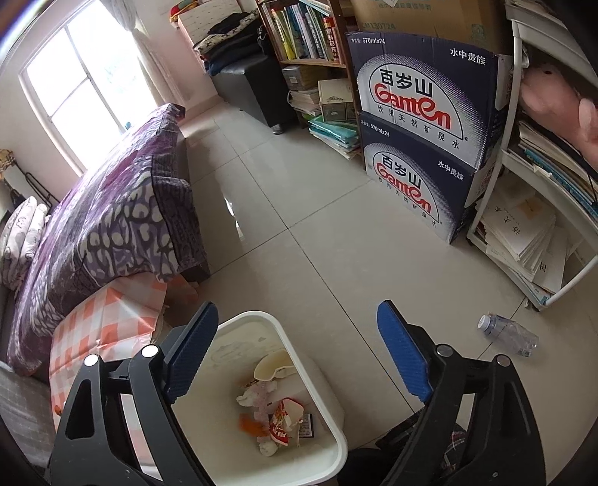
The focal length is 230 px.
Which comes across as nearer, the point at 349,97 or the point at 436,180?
the point at 436,180

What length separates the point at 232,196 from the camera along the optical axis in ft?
2.84

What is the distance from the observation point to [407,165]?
498 mm

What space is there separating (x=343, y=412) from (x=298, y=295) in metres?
0.30

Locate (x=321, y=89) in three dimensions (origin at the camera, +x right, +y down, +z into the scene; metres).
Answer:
(0.076, -0.515, 0.642)

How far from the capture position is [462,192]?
0.38 metres

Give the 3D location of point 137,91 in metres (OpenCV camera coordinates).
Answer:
(-1.613, -1.531, 1.485)

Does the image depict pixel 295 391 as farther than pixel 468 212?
No

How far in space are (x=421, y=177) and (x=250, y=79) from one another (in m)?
0.79

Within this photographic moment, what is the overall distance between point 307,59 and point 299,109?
254mm

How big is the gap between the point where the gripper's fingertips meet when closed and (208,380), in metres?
0.34

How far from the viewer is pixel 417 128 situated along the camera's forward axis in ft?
1.35

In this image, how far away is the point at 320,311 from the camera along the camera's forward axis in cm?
52.0

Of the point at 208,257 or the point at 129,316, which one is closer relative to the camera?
the point at 129,316

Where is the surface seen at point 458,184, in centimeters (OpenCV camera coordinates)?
(32.4, -12.2, 37.6)

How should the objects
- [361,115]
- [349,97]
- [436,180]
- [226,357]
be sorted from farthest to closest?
[349,97] → [361,115] → [436,180] → [226,357]

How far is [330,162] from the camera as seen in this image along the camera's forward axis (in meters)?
0.82

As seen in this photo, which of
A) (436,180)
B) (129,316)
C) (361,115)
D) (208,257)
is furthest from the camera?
(208,257)

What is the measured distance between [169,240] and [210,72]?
1.38 meters

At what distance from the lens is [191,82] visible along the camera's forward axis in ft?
5.47

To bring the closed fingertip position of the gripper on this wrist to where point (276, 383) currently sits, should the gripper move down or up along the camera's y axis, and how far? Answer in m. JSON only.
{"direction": "down", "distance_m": 0.234}

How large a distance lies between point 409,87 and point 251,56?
3.926ft

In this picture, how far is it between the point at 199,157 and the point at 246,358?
1.21m

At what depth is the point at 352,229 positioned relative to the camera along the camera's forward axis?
0.62 meters

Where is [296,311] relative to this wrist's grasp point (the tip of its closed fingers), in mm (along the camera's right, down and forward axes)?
(-7, 125, 406)

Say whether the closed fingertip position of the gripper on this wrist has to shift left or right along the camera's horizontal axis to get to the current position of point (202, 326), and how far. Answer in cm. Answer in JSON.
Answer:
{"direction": "left", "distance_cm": 4.3}

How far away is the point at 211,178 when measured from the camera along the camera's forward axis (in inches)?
39.56
